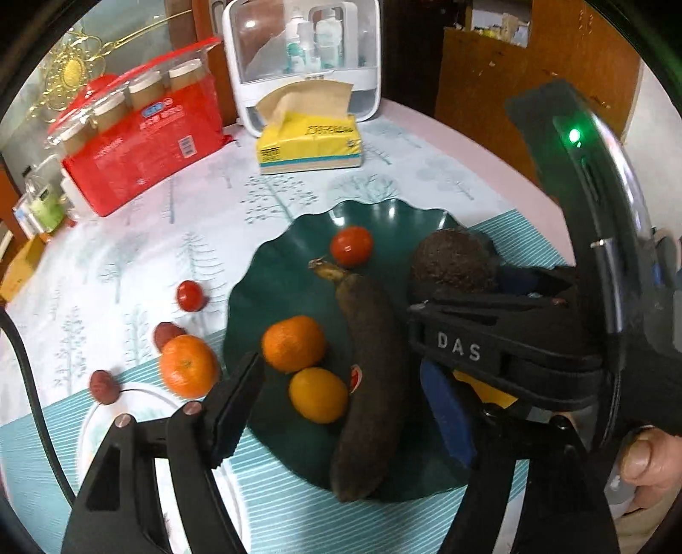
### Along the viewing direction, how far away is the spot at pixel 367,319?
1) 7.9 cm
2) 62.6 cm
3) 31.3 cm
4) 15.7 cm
4) 15.7 cm

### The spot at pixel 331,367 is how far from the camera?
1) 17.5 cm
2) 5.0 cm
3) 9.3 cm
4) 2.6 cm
1) 17.5 cm

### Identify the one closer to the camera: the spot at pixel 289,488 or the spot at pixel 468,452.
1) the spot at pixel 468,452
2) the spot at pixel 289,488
1) the spot at pixel 468,452

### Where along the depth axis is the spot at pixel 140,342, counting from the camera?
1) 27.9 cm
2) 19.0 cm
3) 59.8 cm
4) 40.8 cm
2) 19.0 cm

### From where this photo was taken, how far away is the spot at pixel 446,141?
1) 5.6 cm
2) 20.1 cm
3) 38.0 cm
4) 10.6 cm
3) 38.0 cm

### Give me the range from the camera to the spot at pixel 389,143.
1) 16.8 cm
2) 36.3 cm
2) 36.3 cm

